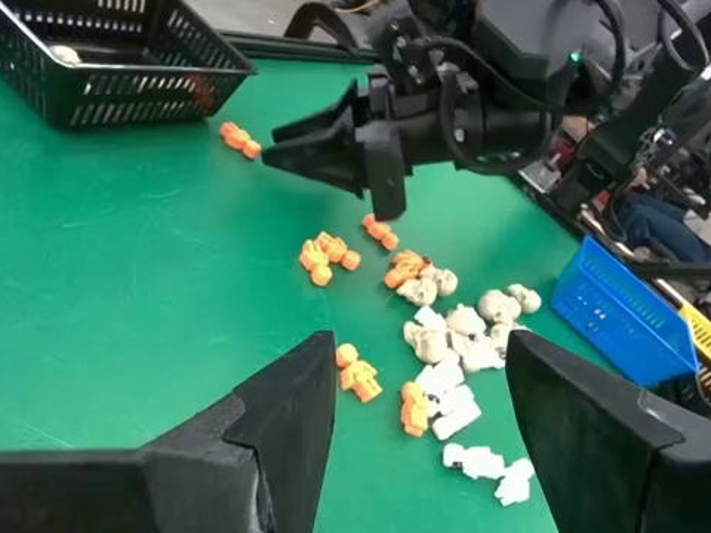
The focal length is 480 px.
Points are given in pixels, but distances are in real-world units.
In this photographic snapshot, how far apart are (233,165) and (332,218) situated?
8.5 cm

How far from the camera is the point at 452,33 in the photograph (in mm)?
289

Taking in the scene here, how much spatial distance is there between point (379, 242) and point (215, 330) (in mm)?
184

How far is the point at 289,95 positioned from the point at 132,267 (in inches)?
12.78

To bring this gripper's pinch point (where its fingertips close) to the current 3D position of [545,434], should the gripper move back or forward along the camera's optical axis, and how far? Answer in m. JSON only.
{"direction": "back", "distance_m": 0.025}

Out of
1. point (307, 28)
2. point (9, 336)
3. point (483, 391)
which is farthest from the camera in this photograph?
point (307, 28)

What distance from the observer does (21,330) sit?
19.6cm

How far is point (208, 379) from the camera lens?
0.225 metres

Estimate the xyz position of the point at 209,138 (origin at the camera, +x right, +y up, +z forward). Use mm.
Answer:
(-110, 98, 370)

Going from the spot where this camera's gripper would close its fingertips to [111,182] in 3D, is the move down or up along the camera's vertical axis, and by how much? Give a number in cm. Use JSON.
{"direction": "up", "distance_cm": 6.8}

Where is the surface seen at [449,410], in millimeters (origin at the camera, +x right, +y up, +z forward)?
(57, -86, 285)

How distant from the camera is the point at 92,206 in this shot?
0.860ft

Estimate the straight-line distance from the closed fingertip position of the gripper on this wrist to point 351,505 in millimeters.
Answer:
142

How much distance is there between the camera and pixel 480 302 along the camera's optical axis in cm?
39.1

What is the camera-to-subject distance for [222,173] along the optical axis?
0.347 m

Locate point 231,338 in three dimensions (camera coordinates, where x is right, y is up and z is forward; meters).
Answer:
(-0.063, -0.037, 0.249)

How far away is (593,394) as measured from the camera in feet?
0.231

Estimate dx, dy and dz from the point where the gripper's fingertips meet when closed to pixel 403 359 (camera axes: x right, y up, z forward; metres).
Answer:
(0.016, -0.040, 0.199)

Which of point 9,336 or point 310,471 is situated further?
point 9,336

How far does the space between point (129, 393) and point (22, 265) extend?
3.02 inches

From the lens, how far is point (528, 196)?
72.6 cm

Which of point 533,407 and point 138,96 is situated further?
point 138,96

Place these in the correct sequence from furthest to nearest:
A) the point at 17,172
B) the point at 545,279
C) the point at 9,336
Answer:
1. the point at 545,279
2. the point at 17,172
3. the point at 9,336

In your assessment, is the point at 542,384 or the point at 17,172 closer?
the point at 542,384

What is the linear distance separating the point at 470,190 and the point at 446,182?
0.147 ft

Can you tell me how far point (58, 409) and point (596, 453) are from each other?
7.40 inches

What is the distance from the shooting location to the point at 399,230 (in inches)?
17.01
